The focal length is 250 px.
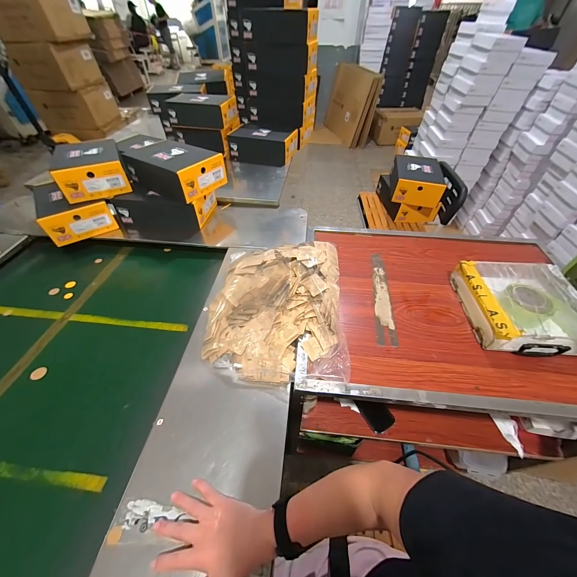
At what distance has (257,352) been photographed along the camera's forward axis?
57.1 centimetres

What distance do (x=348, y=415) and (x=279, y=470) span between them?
410 mm

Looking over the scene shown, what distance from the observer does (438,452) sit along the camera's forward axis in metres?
1.048

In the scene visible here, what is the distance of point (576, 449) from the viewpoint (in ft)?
2.417

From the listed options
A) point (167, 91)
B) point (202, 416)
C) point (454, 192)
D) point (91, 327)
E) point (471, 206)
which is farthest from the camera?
point (471, 206)

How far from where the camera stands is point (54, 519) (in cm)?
45.0

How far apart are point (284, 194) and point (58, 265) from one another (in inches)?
84.37

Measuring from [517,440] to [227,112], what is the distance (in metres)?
1.804

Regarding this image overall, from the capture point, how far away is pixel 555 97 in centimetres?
140.8

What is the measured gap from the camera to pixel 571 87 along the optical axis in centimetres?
132.3

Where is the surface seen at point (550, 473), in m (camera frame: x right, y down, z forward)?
(1.177, 0.831, 1.145)

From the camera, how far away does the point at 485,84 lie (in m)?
1.518

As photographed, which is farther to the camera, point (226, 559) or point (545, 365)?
point (545, 365)

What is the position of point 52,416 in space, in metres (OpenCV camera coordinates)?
(-0.520, 0.282, 0.561)

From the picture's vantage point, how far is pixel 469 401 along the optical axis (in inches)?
20.92

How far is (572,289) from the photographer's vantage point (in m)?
0.630

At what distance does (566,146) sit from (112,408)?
2.251m

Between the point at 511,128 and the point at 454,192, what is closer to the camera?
the point at 454,192

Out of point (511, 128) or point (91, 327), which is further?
point (511, 128)

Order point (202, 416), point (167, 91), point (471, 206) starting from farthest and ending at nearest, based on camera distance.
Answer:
point (471, 206), point (167, 91), point (202, 416)

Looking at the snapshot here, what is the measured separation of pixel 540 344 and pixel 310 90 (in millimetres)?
1465

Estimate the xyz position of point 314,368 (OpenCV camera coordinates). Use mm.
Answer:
(59, 180, 573)

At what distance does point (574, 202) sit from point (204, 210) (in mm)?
1773
